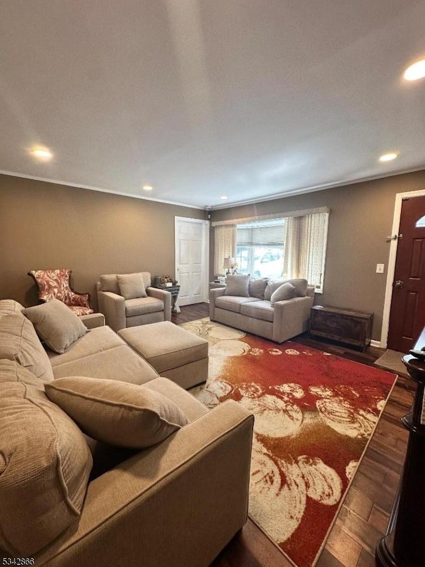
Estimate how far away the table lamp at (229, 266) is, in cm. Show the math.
Opposite edges: (229, 256), (229, 274)
Actual size ≈ 38.4 cm
Apparent size = 274 - 256 = 18 px
Focal length ≈ 240 px
Depth = focal length × actual size / apparent size = 240 × 38.4 / 18 = 512.0 cm
